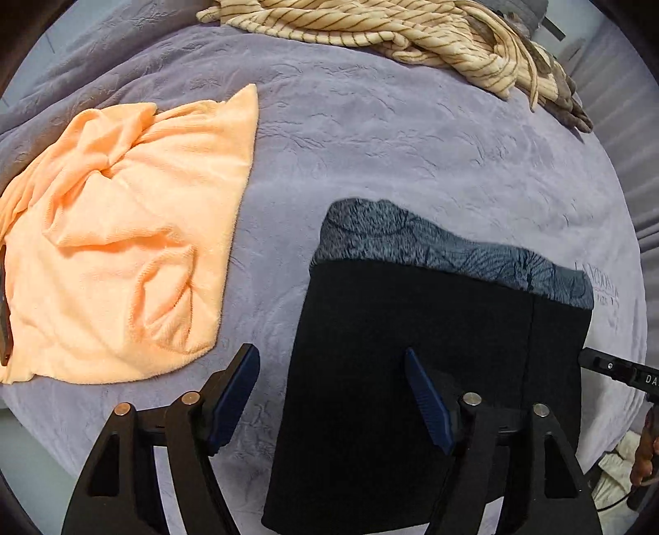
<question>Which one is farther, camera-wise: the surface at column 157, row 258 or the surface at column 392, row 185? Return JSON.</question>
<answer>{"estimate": "surface at column 392, row 185"}</answer>
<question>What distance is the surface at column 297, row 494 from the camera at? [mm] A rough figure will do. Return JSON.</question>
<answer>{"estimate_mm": 97}</answer>
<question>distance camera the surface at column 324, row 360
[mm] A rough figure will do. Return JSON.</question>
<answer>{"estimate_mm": 115}</answer>
